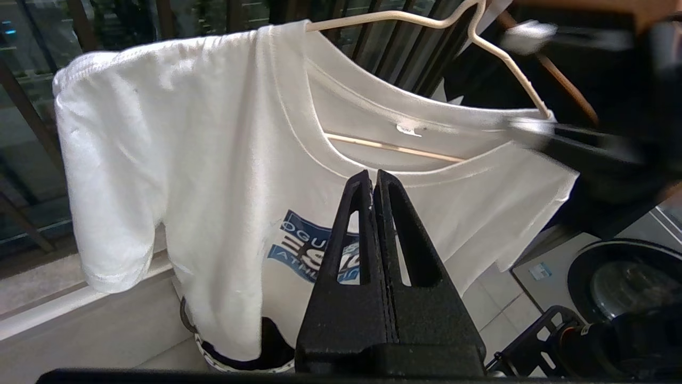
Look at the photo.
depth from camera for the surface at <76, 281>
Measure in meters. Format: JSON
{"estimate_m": 0.808}
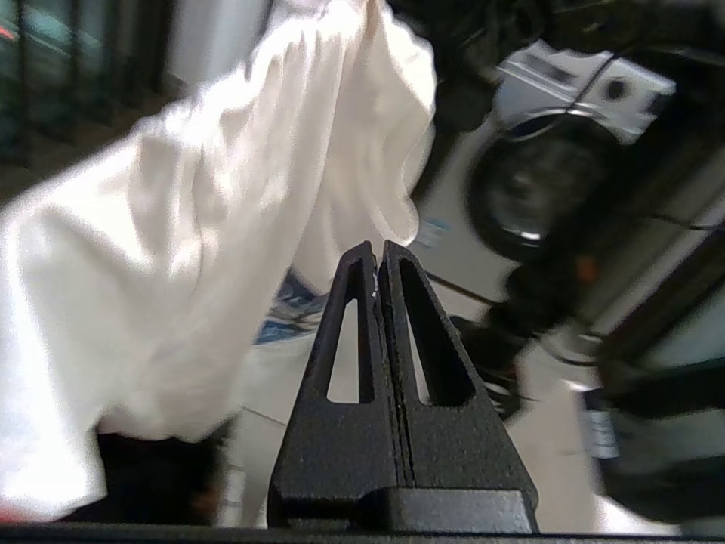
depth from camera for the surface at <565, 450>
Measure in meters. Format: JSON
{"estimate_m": 0.360}
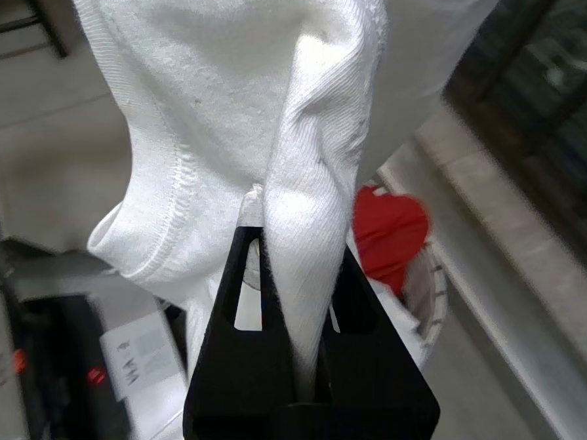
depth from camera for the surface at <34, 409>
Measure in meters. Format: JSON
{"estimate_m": 0.477}
